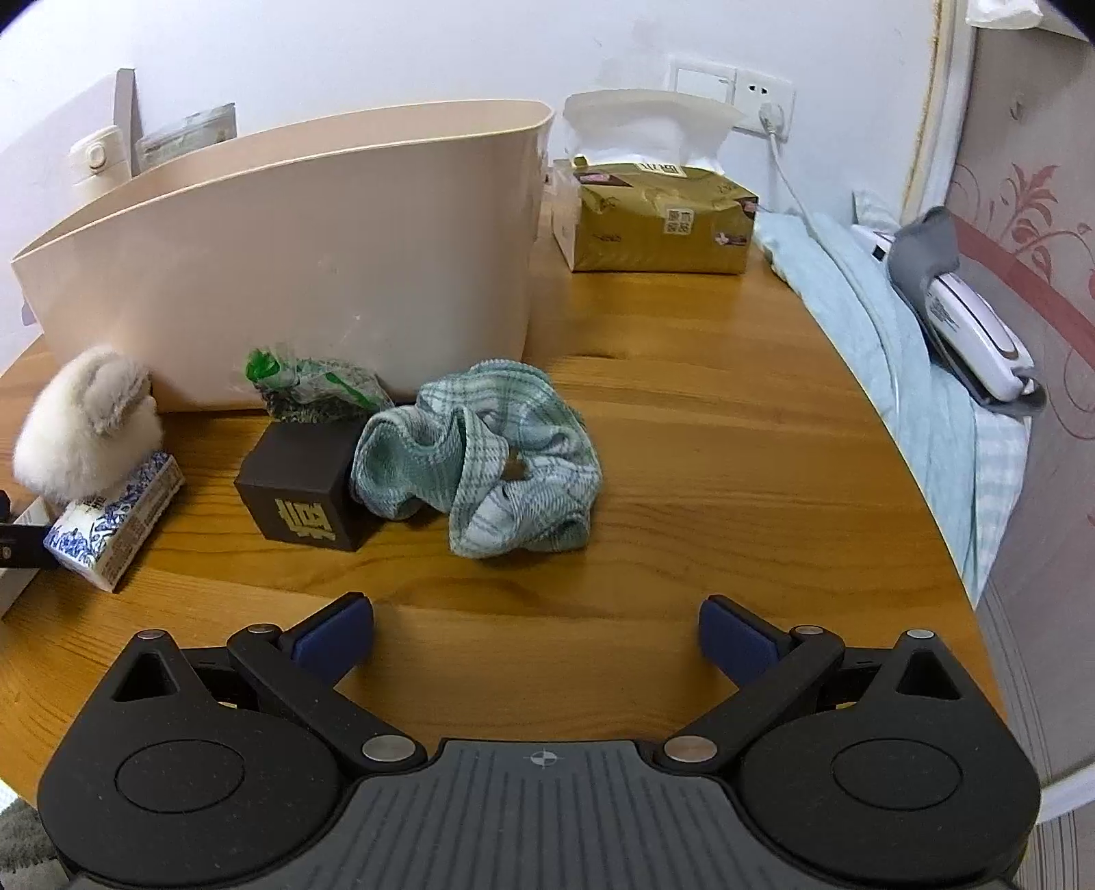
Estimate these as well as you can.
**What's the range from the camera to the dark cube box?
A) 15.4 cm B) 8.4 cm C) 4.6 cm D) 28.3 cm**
A)

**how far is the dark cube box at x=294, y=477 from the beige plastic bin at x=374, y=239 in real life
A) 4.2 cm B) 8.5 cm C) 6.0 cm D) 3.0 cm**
B)

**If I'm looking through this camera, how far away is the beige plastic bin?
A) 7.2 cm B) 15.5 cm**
B)

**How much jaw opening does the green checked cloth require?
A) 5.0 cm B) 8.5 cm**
B)

